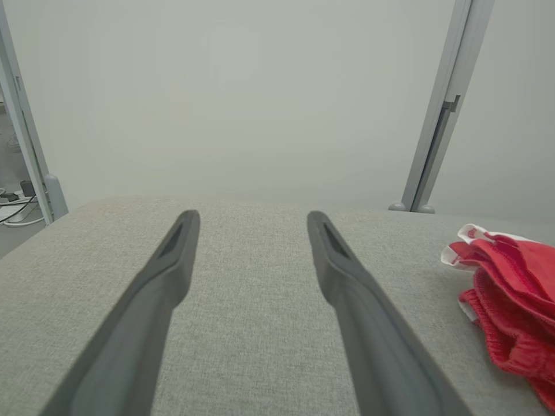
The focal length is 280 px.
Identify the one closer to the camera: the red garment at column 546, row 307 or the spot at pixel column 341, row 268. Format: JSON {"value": "spot at pixel column 341, row 268"}
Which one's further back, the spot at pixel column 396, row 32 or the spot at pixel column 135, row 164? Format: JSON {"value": "spot at pixel column 135, row 164"}
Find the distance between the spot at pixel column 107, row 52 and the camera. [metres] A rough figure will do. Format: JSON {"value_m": 0.61}
